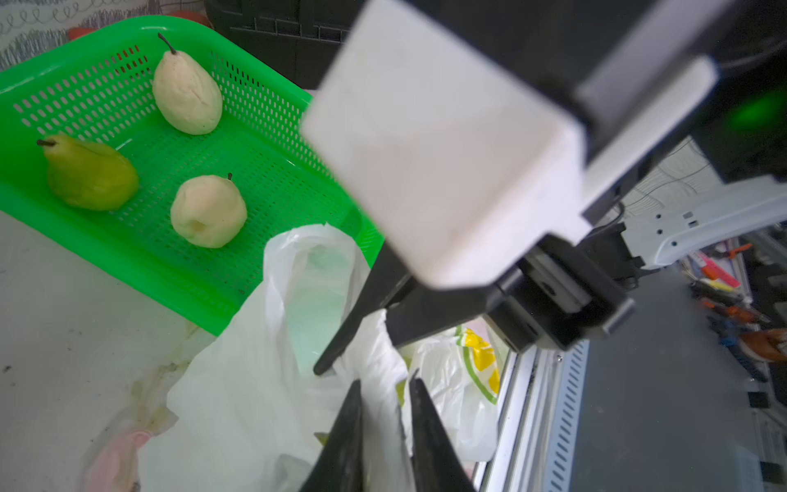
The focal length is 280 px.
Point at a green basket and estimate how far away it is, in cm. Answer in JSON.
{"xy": [255, 171], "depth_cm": 38.7}
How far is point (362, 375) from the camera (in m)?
0.096
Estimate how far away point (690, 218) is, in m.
0.310
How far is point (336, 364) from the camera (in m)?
0.122
